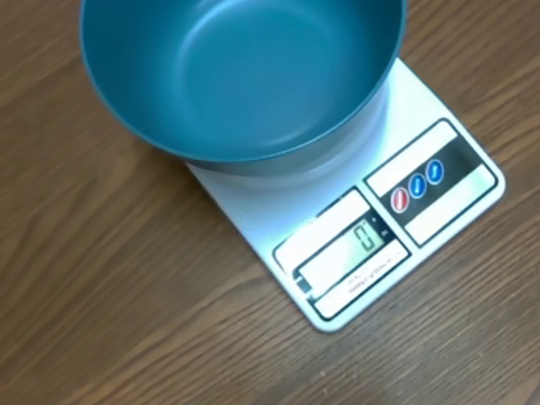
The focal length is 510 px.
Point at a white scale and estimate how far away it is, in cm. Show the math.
Position in the image: (342, 224)
Endpoints: (258, 252), (443, 105)
Span in the image = √((443 - 258)² + (252 - 105)²) = 236 px
Physical span ≈ 15.0 cm
Distance = focal length · physical span / span in the image = 510 · 15.0 / 236 = 32.4 cm
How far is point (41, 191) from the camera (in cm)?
34.9
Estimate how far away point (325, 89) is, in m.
0.309
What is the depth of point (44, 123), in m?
0.360
